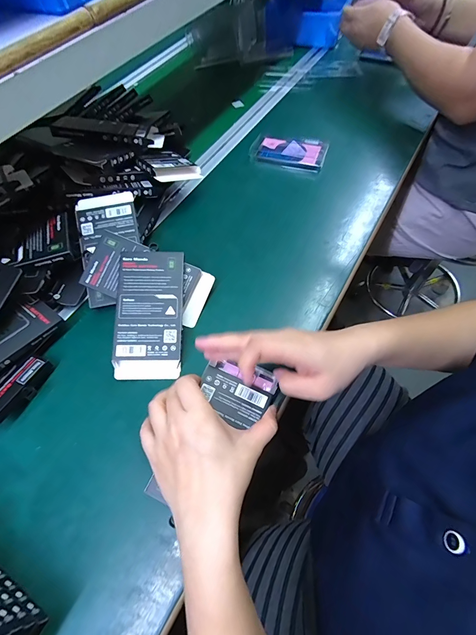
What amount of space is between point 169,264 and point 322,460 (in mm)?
405

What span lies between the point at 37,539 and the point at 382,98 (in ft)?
2.91

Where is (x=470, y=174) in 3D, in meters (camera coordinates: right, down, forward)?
(0.429, -0.265, 0.557)

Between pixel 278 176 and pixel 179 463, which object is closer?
pixel 179 463

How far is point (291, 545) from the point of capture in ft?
1.54

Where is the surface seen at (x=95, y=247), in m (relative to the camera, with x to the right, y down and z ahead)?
(-0.186, -0.091, 0.392)

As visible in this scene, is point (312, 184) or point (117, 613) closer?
point (117, 613)

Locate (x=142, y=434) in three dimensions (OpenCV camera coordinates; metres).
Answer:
(-0.093, 0.114, 0.295)

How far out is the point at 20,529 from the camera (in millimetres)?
287

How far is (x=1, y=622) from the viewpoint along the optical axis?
8.85 inches

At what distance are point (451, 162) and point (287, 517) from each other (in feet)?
3.00

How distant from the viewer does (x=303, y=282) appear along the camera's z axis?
0.41m

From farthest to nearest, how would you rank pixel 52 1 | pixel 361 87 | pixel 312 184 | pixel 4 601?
pixel 361 87 → pixel 312 184 → pixel 52 1 → pixel 4 601

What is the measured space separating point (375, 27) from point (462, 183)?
0.34m

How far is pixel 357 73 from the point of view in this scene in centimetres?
63.3

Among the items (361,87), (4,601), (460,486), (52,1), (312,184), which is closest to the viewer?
(460,486)

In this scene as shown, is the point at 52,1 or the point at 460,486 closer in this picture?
the point at 460,486

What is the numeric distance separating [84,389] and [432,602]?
35.9cm

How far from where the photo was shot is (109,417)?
1.120ft

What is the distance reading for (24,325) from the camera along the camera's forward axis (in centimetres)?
35.6

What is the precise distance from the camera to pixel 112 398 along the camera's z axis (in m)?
0.35

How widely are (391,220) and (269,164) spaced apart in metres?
0.34

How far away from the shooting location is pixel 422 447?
0.25 metres
